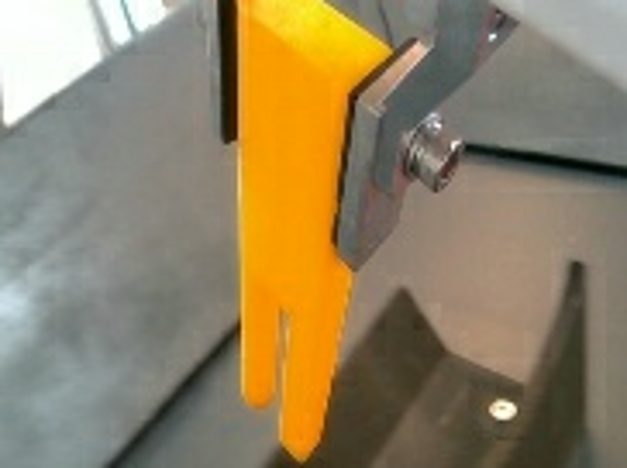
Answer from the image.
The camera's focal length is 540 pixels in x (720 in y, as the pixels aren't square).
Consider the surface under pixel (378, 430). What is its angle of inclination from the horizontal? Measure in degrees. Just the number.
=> 50
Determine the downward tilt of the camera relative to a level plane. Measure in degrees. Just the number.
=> 29
